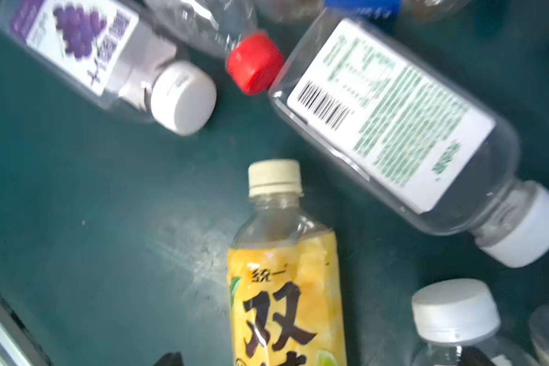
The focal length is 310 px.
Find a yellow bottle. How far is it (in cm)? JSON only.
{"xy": [291, 271], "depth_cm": 15.9}
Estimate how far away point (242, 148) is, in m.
0.220
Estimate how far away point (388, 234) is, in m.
0.199
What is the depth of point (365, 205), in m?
0.203
